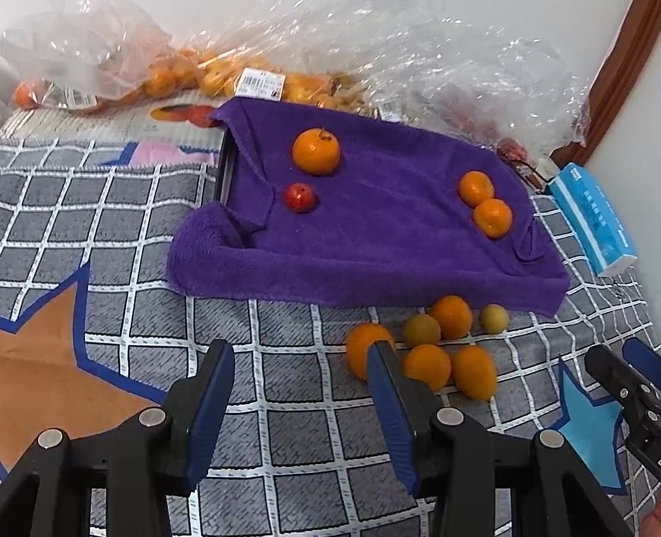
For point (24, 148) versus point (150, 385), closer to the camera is point (150, 385).
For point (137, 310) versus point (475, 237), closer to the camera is point (137, 310).
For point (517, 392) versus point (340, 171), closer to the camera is point (517, 392).
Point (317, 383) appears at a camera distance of 21.1 cm.
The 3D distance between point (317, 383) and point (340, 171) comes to 20.9 cm.
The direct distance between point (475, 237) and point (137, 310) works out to 30.1 cm.
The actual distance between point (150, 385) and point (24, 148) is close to 28.0 cm.
